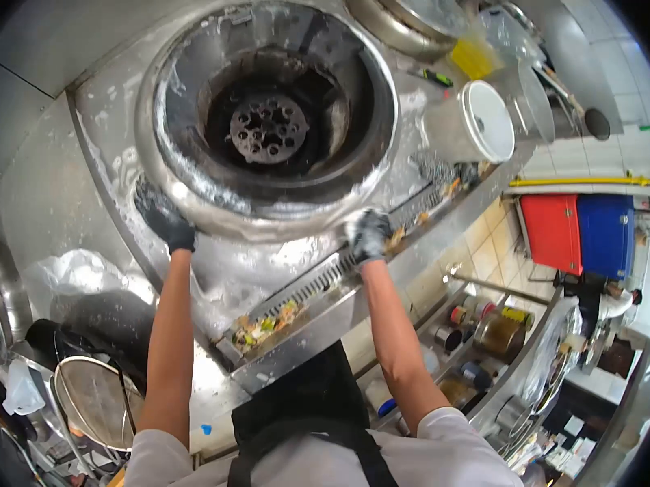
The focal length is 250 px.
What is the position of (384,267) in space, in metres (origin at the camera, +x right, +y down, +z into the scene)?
(0.107, 0.044, 0.443)

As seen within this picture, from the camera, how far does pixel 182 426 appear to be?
0.21 meters

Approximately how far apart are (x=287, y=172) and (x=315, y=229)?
321 mm

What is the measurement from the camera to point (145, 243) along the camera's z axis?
0.42 meters

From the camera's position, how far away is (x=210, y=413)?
4.128ft

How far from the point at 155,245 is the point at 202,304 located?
6.42 inches

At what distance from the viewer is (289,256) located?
53.3 centimetres

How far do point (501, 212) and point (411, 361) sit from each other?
2.10m

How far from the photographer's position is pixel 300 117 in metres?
0.58

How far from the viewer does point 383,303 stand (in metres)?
0.42

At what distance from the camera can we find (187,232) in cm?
39.7

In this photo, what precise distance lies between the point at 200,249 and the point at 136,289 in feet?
0.54

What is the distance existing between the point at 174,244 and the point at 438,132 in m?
0.65

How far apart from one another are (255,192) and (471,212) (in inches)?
22.60

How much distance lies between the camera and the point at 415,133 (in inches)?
23.16

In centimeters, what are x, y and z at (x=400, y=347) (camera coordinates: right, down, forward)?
(13.0, 17.6, 38.4)

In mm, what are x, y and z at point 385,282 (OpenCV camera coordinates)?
(108, 70, 433)

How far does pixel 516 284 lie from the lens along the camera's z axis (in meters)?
1.98
